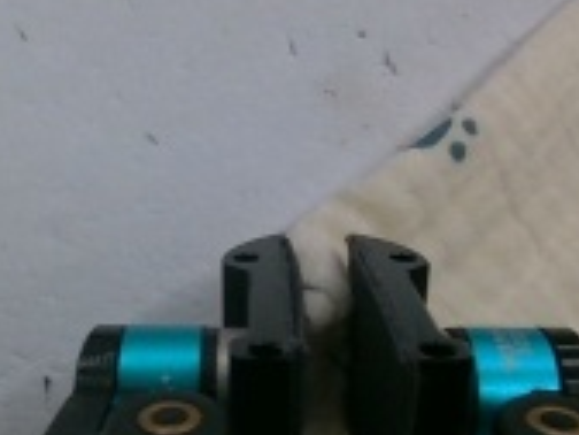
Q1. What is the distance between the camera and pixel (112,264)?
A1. Approximately 4.6 inches.

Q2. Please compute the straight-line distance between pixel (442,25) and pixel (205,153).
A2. It comes to 2.7 inches.

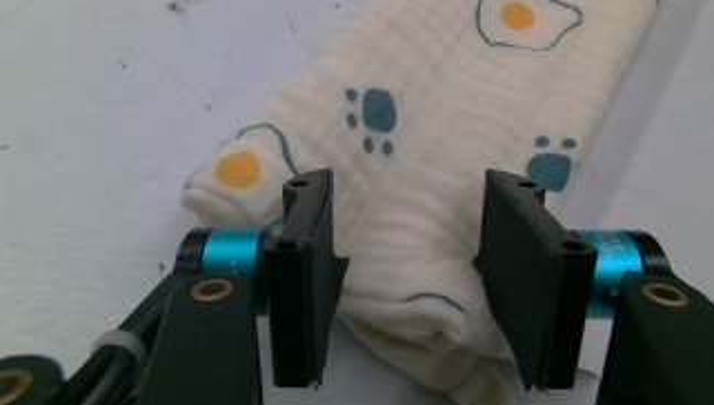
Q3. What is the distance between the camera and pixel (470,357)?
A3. Approximately 3.5 inches.

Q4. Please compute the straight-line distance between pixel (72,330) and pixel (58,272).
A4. It comes to 0.6 inches.

